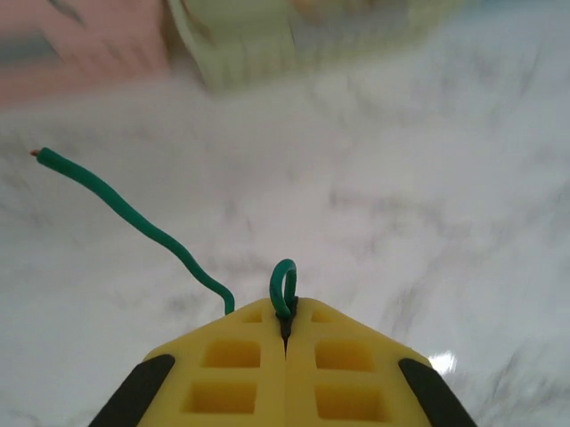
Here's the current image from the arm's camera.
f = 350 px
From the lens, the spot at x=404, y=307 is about 11.1 in away.
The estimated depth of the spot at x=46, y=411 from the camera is 9.7 in.
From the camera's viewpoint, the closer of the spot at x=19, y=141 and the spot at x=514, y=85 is the spot at x=19, y=141.
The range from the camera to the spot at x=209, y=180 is 11.0 in.
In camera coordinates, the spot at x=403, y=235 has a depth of 11.4 in.
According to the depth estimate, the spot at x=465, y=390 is 10.9 in from the camera.
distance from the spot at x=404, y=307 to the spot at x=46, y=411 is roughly 11.0 in
